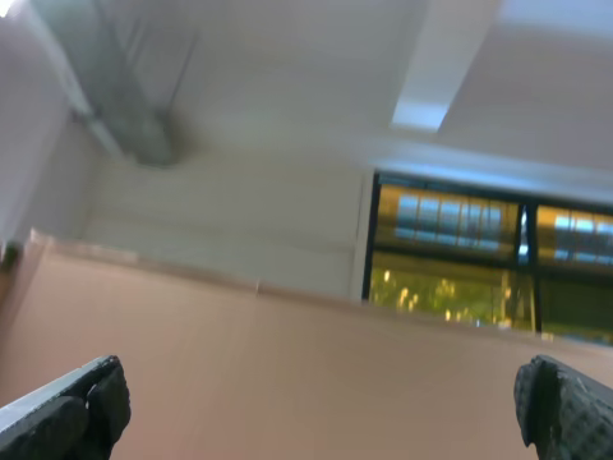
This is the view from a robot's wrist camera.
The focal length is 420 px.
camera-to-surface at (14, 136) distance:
2.23 m
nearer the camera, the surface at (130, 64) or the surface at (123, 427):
the surface at (123, 427)
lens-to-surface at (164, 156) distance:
2.49 m
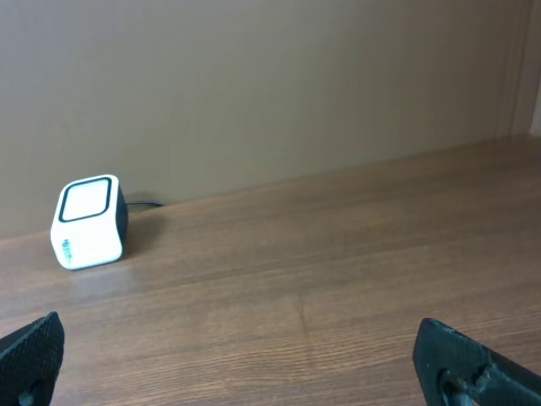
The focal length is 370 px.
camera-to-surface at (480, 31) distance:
0.59 m
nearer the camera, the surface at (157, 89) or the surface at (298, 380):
the surface at (298, 380)
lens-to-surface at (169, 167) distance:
0.60 m
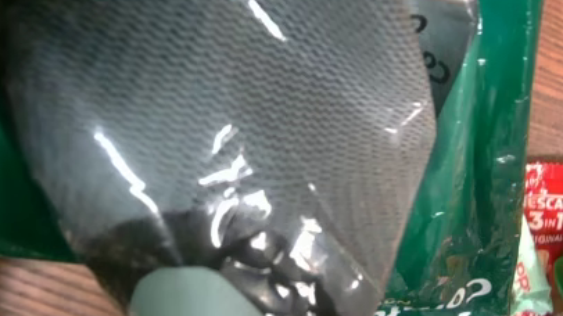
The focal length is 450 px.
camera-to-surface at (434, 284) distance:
0.14 m
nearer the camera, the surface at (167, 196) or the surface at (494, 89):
the surface at (167, 196)
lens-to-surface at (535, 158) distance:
0.22 m
